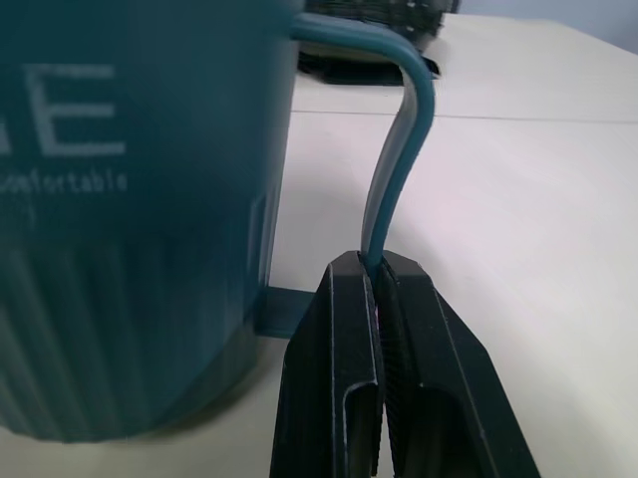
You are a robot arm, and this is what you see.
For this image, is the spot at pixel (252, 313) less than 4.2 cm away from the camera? No.
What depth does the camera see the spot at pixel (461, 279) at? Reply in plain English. The spot at pixel (461, 279) sits 15.4 cm from the camera.
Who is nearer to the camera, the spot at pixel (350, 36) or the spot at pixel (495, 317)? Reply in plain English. Between the spot at pixel (350, 36) and the spot at pixel (495, 317), the lens is nearest to the spot at pixel (350, 36).
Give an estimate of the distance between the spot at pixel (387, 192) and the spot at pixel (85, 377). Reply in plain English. The actual distance between the spot at pixel (387, 192) and the spot at pixel (85, 377) is close to 7.0 cm.
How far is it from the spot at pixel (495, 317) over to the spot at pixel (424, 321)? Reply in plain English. Taking depth into account, the spot at pixel (495, 317) and the spot at pixel (424, 321) are 8.9 cm apart.
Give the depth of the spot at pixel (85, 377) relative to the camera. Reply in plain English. The camera sees the spot at pixel (85, 377) at a depth of 7.7 cm.
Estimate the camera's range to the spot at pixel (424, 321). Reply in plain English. Relative to the camera, the spot at pixel (424, 321) sits at a depth of 6.6 cm.
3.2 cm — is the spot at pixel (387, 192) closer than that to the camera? No.
